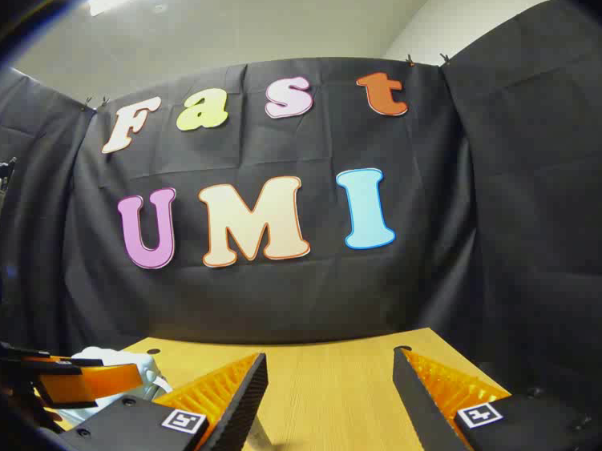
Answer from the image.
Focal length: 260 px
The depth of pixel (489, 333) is 71 cm.
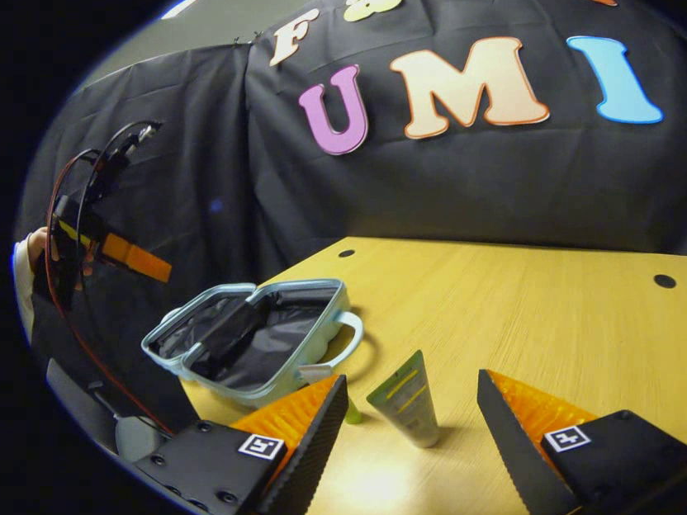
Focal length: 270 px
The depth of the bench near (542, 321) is 31 cm.
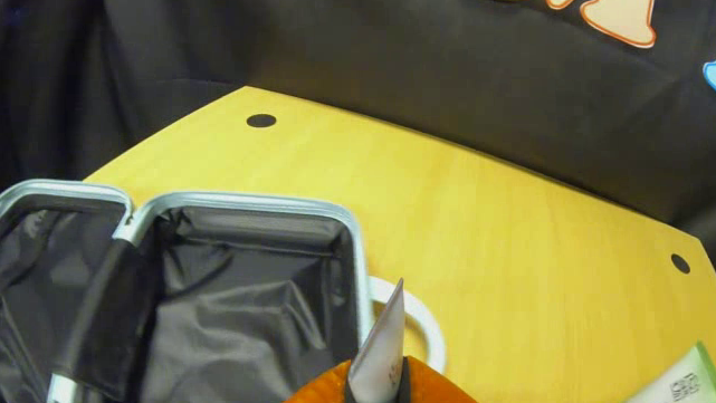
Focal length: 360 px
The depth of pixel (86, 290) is 22 cm.
